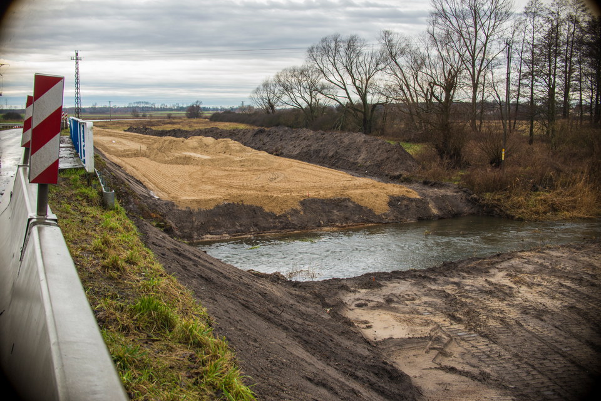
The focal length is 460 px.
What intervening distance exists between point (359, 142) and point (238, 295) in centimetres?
2603

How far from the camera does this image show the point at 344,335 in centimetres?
727

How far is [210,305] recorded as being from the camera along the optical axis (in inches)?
217

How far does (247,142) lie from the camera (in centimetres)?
4359

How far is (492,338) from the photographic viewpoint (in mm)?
7594

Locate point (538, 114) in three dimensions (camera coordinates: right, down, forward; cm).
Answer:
(1691, -611, 3253)

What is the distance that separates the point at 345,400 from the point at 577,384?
374cm

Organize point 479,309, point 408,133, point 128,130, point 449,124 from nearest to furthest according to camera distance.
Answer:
1. point 479,309
2. point 449,124
3. point 408,133
4. point 128,130

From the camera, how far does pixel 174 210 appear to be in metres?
16.6

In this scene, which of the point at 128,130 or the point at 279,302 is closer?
the point at 279,302

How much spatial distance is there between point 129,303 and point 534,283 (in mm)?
9117

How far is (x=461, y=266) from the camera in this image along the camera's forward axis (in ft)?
39.2

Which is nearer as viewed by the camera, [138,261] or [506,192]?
[138,261]

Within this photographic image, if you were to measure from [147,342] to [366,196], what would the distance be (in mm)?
16314

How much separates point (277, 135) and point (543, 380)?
3696 centimetres

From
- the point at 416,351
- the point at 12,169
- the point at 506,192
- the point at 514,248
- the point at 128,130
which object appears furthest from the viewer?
the point at 128,130

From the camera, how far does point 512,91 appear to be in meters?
33.8

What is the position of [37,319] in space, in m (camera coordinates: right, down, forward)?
(-1.37, 0.62, 2.38)

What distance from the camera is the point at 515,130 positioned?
29625 millimetres

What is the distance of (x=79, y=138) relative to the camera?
13203mm

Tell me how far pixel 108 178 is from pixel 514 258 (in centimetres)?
1254

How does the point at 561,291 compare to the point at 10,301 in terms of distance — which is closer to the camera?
the point at 10,301

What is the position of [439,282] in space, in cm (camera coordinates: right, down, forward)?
(322, 190, 1066)
